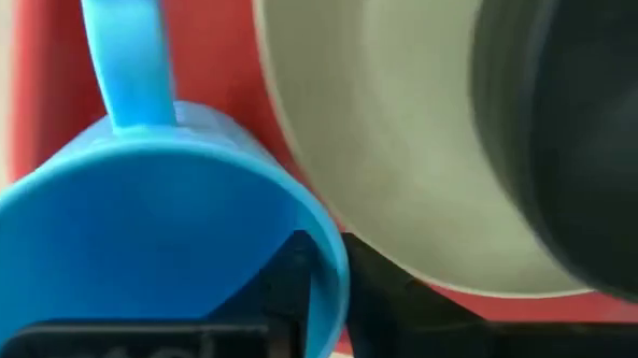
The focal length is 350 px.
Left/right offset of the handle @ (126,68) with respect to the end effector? left by 1.8 in
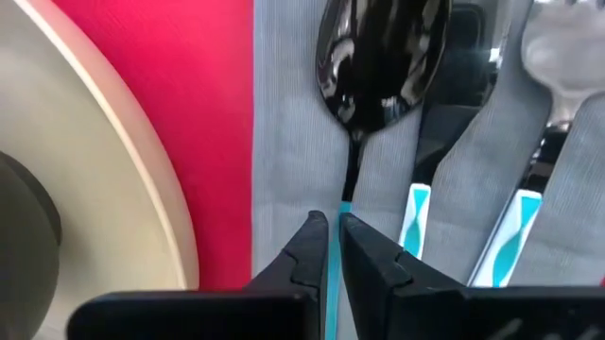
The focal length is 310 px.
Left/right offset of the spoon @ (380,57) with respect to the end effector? right by 0.4 in
